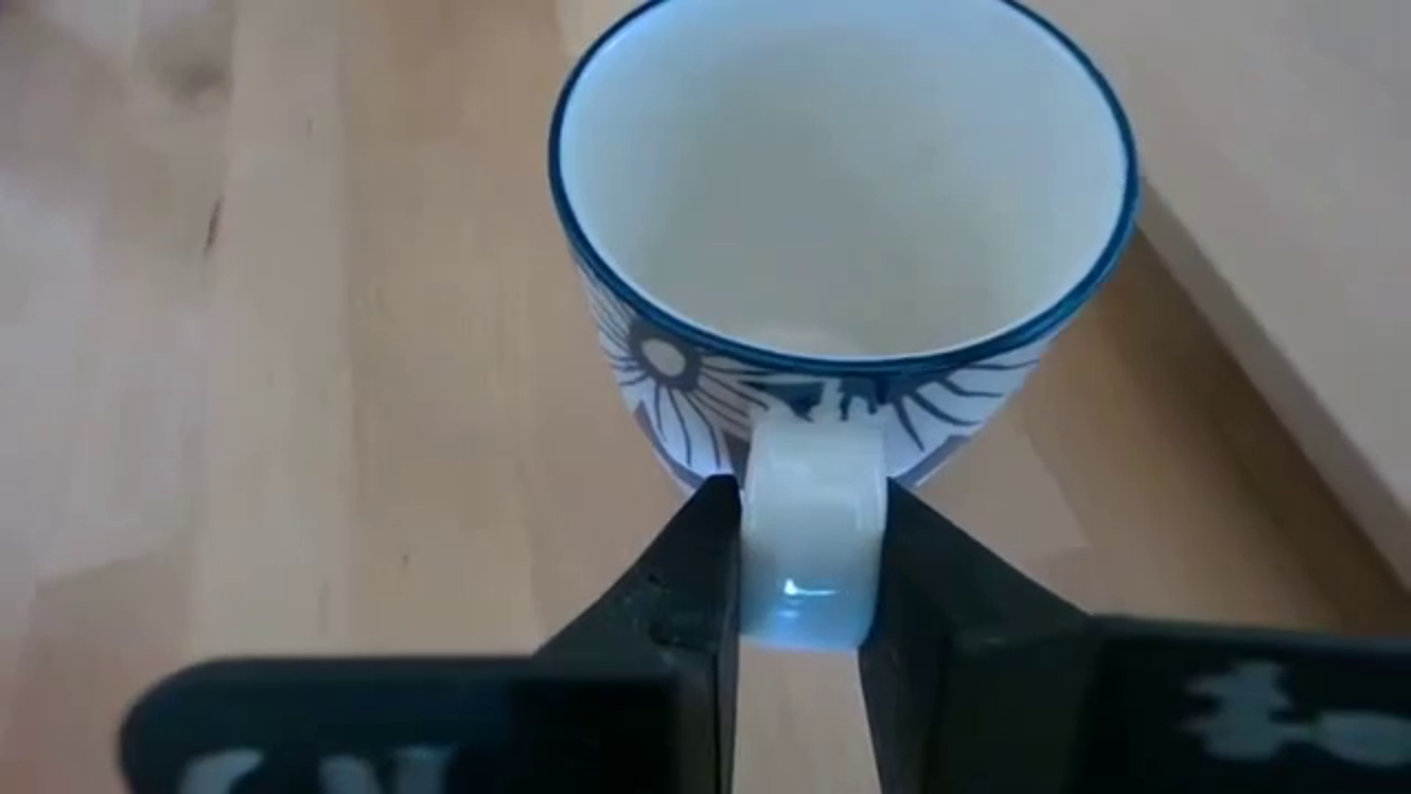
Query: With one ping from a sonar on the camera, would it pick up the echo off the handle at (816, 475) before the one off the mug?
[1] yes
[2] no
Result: [1]
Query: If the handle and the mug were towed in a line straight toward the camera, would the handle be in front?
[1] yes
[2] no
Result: [1]
